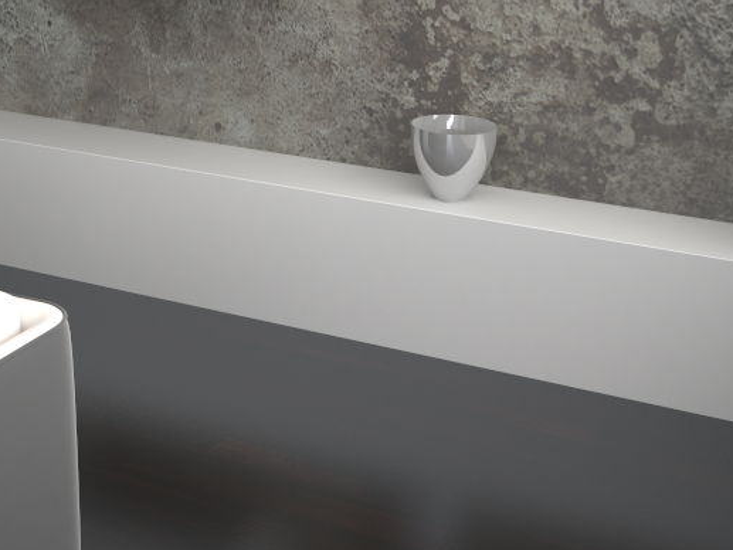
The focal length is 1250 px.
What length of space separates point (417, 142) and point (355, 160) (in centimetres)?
39

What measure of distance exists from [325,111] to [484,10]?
21.4 inches

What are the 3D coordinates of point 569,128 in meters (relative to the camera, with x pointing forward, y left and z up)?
(3.15, -0.51, 0.37)

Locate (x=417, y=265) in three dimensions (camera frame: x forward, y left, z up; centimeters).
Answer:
(313, -13, 2)

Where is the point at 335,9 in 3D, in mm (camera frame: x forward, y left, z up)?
(3308, 83, 713)

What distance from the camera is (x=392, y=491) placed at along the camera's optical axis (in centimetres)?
257

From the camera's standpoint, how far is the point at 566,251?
295 cm

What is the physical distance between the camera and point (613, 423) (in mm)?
2885

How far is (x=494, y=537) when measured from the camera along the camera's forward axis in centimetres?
242

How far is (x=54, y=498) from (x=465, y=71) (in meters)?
1.87

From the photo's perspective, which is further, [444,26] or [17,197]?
[17,197]

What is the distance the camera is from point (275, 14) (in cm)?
339

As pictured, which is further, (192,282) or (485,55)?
(192,282)

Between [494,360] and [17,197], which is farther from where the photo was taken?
[17,197]

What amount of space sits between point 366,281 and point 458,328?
266 millimetres

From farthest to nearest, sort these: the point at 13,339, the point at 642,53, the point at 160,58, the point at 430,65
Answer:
the point at 160,58 → the point at 430,65 → the point at 642,53 → the point at 13,339

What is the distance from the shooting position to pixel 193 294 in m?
3.44

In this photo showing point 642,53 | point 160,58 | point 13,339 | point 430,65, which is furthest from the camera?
point 160,58

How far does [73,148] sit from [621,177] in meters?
1.51

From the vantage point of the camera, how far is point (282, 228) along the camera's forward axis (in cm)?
326

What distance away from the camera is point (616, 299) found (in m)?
2.94

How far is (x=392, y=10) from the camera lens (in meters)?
3.24

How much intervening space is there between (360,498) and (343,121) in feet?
4.02
